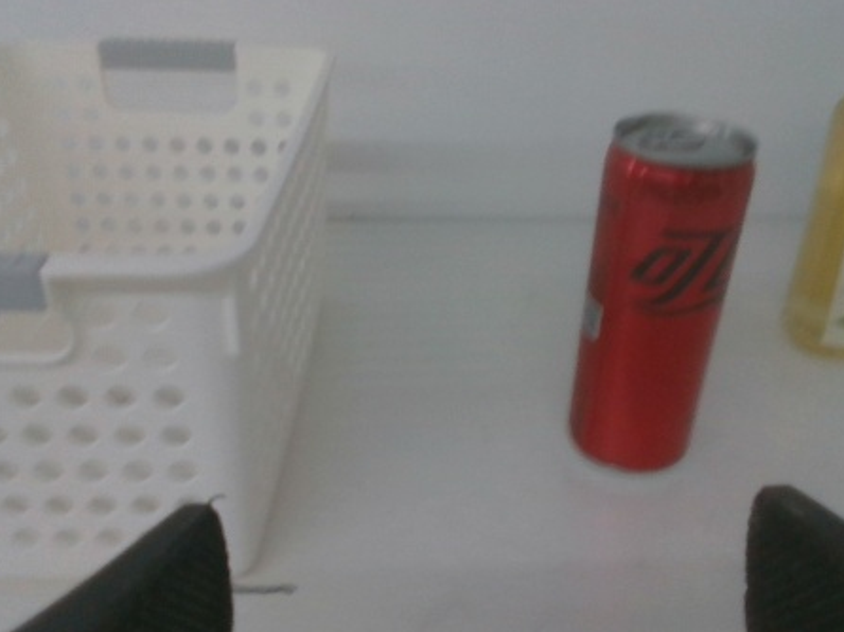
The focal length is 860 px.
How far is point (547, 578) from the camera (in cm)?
33.3
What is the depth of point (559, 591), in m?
0.33
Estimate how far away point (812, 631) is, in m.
0.10
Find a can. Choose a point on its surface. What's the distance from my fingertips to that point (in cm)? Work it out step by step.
Where the fingertips would meet: at (490, 560), depth: about 11.9 cm
Can: at (657, 292), depth: about 33.2 cm
Ahead = object depth - fingertip depth = 33.2 - 11.9 = 21.3 cm
Right of the fingertips: about 7.2 cm
Down from the fingertips: about -4.8 cm
Distance = sqrt(ahead^2 + right^2 + down^2) = sqrt(21.3^2 + 7.2^2 + (-4.8)^2) = 23.0 cm
